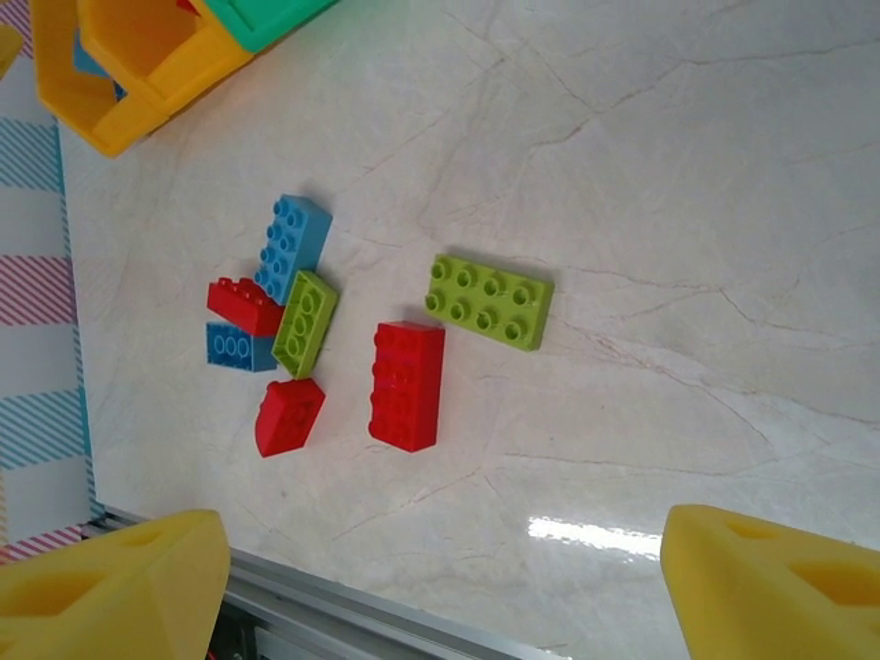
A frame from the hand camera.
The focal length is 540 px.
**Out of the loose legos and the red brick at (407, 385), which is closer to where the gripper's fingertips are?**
the red brick

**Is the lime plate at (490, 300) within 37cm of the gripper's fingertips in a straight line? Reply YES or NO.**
YES

